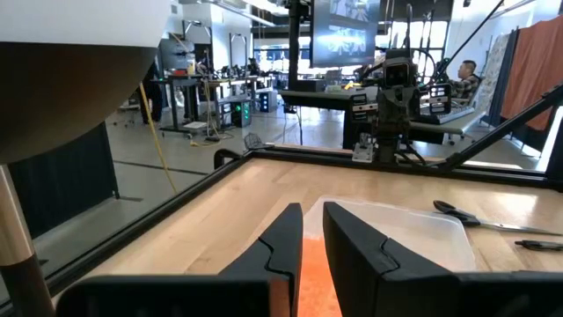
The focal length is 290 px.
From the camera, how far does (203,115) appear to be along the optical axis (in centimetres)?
484.8

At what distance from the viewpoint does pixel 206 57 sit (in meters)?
4.616

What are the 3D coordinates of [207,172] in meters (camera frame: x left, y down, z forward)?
(0.828, 0.117, 3.077)

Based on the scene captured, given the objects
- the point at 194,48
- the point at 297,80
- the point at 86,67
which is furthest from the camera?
the point at 194,48

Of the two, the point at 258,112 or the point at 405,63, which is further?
the point at 258,112

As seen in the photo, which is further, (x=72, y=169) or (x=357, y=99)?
(x=72, y=169)

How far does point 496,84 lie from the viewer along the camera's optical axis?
3957mm

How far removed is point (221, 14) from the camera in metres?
4.872

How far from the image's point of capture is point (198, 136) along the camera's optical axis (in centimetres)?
442.9

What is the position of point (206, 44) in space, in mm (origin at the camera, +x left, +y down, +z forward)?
(1271, -1913, 4650)

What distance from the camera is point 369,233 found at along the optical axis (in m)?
0.077

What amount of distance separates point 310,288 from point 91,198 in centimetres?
252.9

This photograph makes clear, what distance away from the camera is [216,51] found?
16.105ft

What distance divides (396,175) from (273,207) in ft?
1.127

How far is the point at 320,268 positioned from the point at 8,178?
1.033 feet

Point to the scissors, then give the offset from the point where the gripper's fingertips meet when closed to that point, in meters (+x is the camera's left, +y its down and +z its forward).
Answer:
(493, 223), offset (-0.349, 0.087, 0.375)

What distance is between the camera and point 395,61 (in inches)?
21.46

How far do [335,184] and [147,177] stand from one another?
274.7cm
